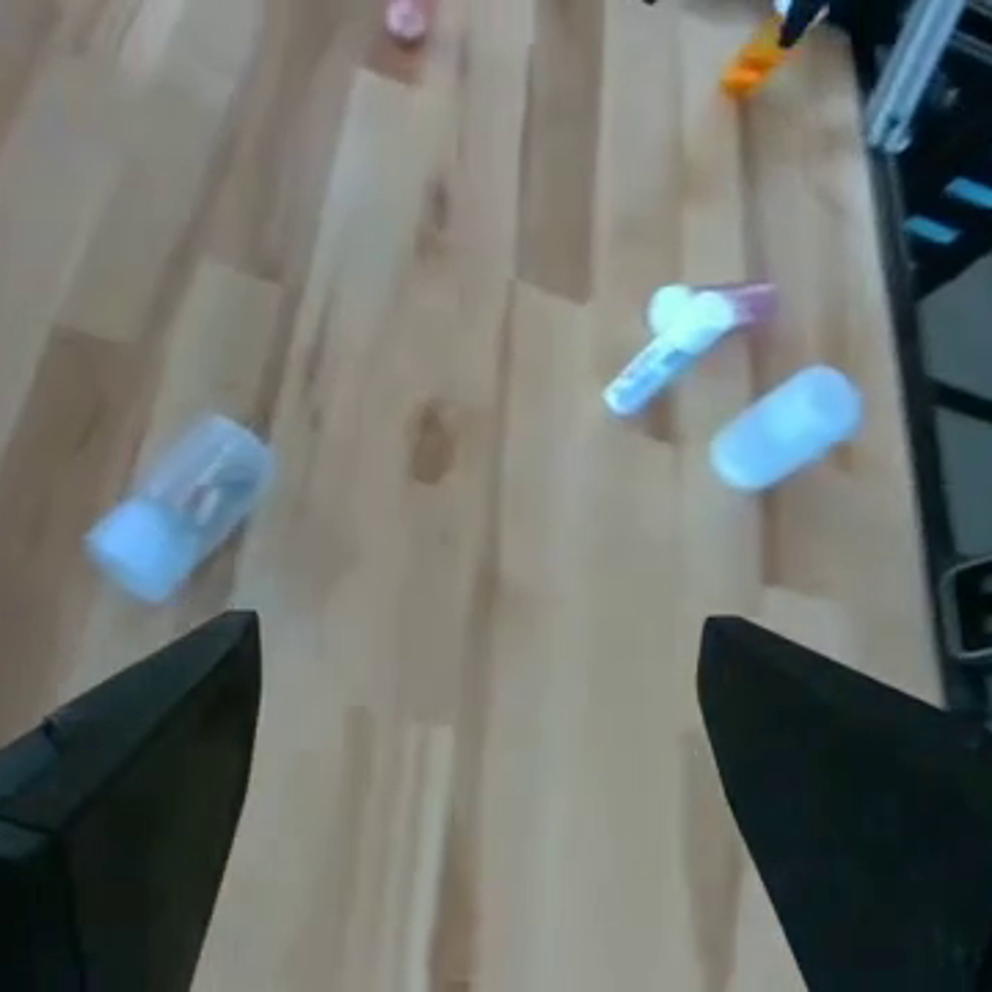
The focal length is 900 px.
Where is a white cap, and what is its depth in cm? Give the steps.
Location: (139, 541)
Edges: (105, 517), (182, 580)
Span in the image = √((182 - 105)² + (580 - 517)²) = 99 px
Physical span ≈ 3.2 cm
Distance = focal length · physical span / span in the image = 900 · 3.2 / 99 = 29.1 cm
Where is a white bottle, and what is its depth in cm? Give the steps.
Location: (781, 436)
Edges: (720, 477), (853, 384)
Span in the image = √((853 - 720)² + (477 - 384)²) = 162 px
Physical span ≈ 6.9 cm
Distance = focal length · physical span / span in the image = 900 · 6.9 / 162 = 38.3 cm
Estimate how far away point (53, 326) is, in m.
0.336
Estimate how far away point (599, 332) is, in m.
0.422
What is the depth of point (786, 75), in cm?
56.1
